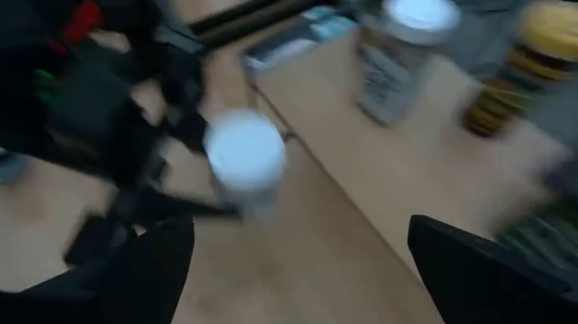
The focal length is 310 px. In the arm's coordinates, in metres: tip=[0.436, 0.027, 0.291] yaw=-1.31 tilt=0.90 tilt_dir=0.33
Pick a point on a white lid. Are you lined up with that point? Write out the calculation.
White lid: pixel (243, 140)
Where the gripper would land if it went straight down: (303, 319)
Offset right in the picture ≈ -0.031 m
Offset up in the picture ≈ 0.069 m
Picture right, in the arm's axes = (cos(yaw), sin(yaw)) = (cos(-1.31), sin(-1.31)) = (0.258, -0.966)
Picture up, in the arm's axes = (-sin(yaw), cos(yaw)) = (0.966, 0.258)
Move = offset right × picture right + offset up × picture up = -0.031 × (0.258, -0.966) + 0.069 × (0.966, 0.258) = (0.059, 0.048) m
Target = tip + move = (0.436, 0.027) + (0.059, 0.048) = (0.495, 0.075) m
Length of the move = √(0.059² + 0.048²) = 0.076 m
Lined up (within 0.02 m)? 0.076 ≥ 0.02, so no
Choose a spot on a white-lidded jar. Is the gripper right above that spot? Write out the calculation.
White-lidded jar: pixel (418, 22)
Where the gripper would land if it went straight down: (303, 319)
Offset right in the picture ≈ 0.090 m
Offset up in the picture ≈ 0.166 m
Picture right, in the arm's axes = (cos(yaw), sin(yaw)) = (cos(-1.31), sin(-1.31)) = (0.258, -0.966)
Picture up, in the arm's axes = (-sin(yaw), cos(yaw)) = (0.966, 0.258)
Move = offset right × picture right + offset up × picture up = 0.090 × (0.258, -0.966) + 0.166 × (0.966, 0.258) = (0.184, -0.044) m
Target = tip + move = (0.436, 0.027) + (0.184, -0.044) = (0.620, -0.017) m
Length of the move = √(0.184² + (-0.044)²) = 0.189 m
Lined up (within 0.02 m)? 0.189 ≥ 0.02, so no
